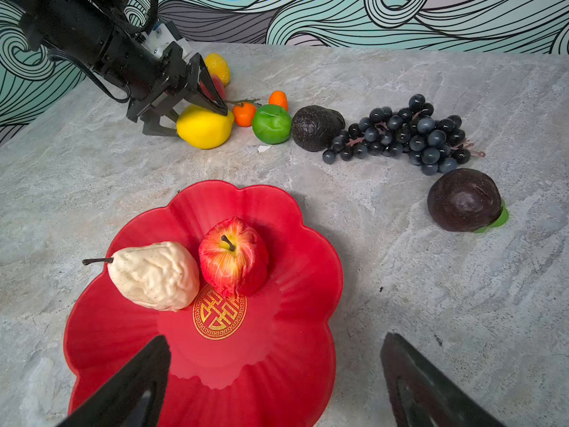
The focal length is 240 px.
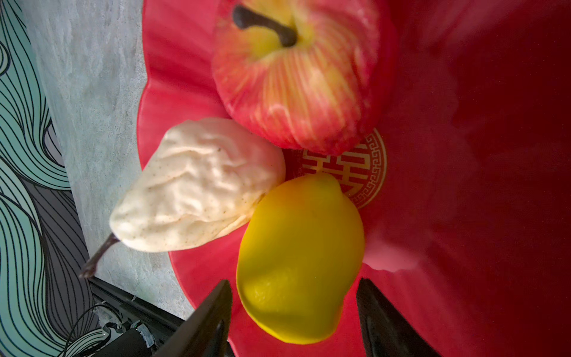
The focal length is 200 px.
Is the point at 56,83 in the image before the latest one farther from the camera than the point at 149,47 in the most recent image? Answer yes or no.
yes
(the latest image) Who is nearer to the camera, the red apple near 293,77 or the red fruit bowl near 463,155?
the red apple
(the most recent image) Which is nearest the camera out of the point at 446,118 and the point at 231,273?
the point at 446,118
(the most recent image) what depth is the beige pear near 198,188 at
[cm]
9.3 centimetres
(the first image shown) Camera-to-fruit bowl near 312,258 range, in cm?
23.9 centimetres
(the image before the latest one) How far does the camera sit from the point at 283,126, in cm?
35.2 centimetres
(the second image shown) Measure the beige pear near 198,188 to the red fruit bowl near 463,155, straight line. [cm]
12.1 centimetres
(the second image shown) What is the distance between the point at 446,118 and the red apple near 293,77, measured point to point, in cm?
7.8 centimetres
